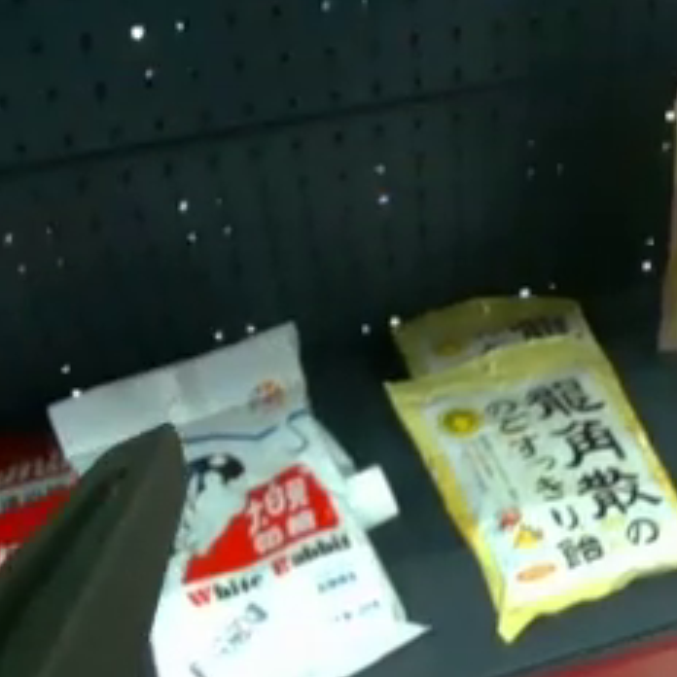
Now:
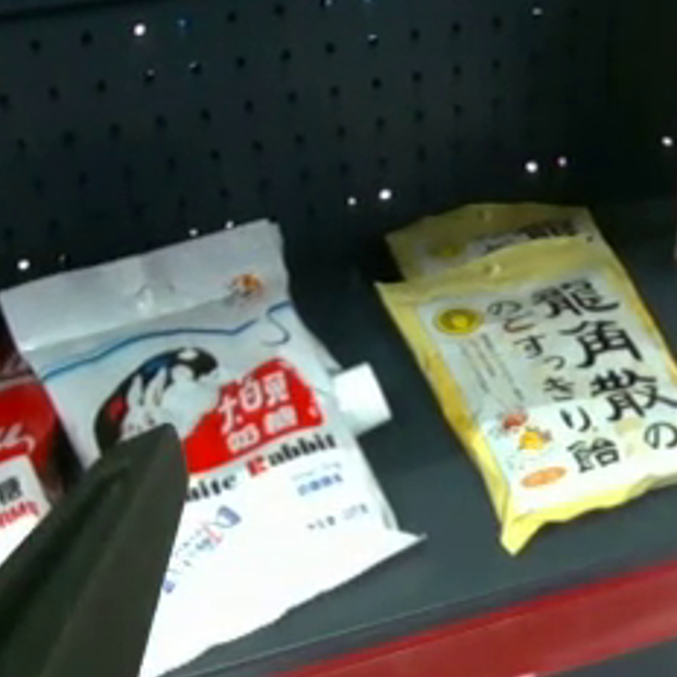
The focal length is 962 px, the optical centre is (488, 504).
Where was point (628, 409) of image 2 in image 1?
[612, 507]
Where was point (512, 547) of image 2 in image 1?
[508, 636]
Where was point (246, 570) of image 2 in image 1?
[273, 661]
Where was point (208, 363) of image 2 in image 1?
[236, 468]
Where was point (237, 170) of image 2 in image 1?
[257, 279]
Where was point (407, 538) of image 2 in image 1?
[414, 629]
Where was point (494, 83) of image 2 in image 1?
[492, 196]
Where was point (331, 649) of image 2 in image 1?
out of view
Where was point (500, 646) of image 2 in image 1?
out of view
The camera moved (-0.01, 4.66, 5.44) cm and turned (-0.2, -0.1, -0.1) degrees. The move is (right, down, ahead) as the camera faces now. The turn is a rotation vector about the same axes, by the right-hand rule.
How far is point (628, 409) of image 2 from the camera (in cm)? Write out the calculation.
In image 1: (612, 507)
Lens distortion: small
Corrected for the turn = (612, 507) rotated by (0.2, 0.1, 0.1) degrees = (614, 504)
Disparity in y = 504 - 409 = 95 px
Pixels from centre = 504 - 504 = 0 px
Depth = (focal length * move down - pixels from centre * move ahead) / disparity = (962 * 4.66 - 0 * 5.44) / 95 = (4482.92 - 0) / 95 = 4482.92 / 95 = 47.2 cm
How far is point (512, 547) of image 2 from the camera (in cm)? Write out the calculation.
In image 1: (508, 636)
Lens distortion: small
Corrected for the turn = (508, 636) rotated by (0.2, 0.1, 0.1) degrees = (509, 633)
Disparity in y = 633 - 547 = 86 px
Pixels from centre = 633 - 504 = 129 px
Depth = (focal length * move down - pixels from centre * move ahead) / disparity = (962 * 4.66 - 129 * 5.44) / 86 = (4482.92 - 701.76) / 86 = 3781.16 / 86 = 44.0 cm
